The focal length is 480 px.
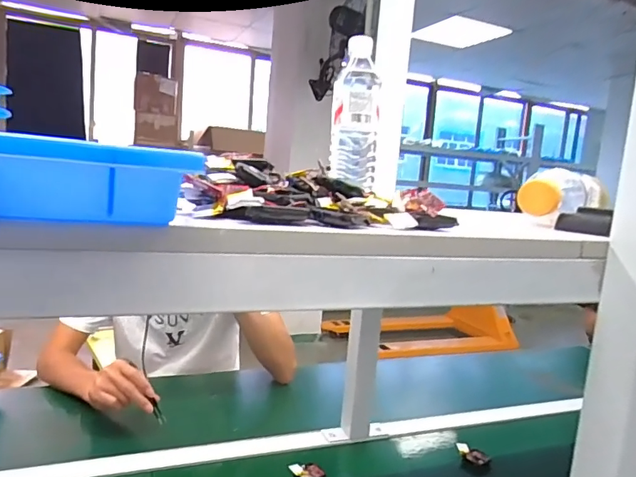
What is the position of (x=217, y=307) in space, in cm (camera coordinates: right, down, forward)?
(-6.5, 4.5, 30.7)

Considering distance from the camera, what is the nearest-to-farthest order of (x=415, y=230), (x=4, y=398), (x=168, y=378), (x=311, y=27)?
(x=415, y=230) → (x=4, y=398) → (x=168, y=378) → (x=311, y=27)

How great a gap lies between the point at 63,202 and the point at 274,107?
265.2 centimetres

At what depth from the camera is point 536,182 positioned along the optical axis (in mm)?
525

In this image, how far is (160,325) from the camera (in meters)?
1.040

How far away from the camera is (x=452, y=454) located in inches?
32.08

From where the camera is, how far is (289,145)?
2.697m

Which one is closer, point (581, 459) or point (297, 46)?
point (581, 459)

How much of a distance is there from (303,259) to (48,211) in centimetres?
15.6

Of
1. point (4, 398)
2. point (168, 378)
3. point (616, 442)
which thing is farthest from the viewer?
point (168, 378)

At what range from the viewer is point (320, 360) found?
254.5 cm

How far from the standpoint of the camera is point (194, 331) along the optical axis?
107.8 cm

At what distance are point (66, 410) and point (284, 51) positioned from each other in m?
2.244

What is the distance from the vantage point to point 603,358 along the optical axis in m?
0.434

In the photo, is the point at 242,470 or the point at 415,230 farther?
the point at 242,470

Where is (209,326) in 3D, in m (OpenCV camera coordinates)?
(-0.249, 0.201, 1.085)

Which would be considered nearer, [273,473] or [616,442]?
[616,442]

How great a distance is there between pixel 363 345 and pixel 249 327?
0.857ft

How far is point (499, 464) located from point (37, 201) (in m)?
0.777

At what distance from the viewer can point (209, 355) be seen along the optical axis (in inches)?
43.58

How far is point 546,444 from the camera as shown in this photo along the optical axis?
2.463 feet

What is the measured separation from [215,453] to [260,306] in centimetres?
59.7

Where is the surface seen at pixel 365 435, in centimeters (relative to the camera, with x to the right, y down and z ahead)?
(8.0, 34.1, 83.6)
